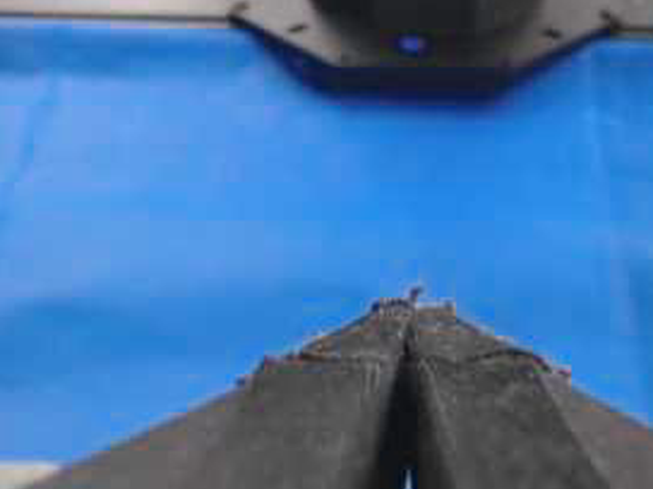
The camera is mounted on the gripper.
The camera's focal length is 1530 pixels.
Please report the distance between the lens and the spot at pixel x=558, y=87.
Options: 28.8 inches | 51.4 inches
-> 28.8 inches
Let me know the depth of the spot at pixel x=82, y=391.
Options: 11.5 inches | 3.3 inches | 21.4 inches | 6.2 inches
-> 6.2 inches
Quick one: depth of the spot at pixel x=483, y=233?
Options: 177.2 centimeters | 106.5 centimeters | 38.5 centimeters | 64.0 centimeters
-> 64.0 centimeters
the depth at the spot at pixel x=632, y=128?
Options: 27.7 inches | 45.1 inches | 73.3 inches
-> 27.7 inches
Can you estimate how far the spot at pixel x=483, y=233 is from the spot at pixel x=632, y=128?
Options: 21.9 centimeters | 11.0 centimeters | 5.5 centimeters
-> 11.0 centimeters
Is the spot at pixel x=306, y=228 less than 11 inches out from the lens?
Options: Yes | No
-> No
